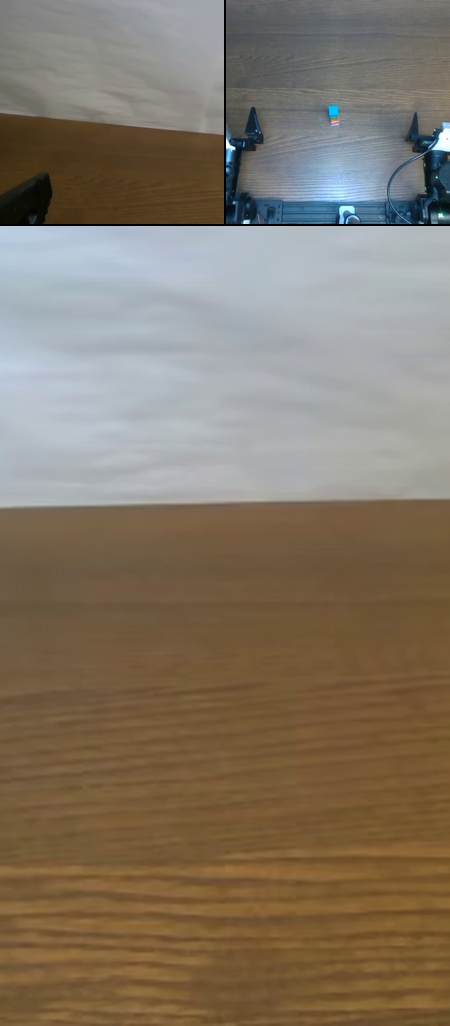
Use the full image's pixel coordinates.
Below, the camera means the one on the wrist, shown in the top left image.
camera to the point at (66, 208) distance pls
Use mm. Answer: 368
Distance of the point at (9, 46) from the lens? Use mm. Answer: 603
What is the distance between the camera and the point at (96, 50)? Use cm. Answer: 58.7
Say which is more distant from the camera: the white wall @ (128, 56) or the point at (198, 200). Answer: white wall @ (128, 56)
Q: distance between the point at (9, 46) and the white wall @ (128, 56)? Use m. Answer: 0.335
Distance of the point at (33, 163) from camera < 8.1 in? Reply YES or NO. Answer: NO
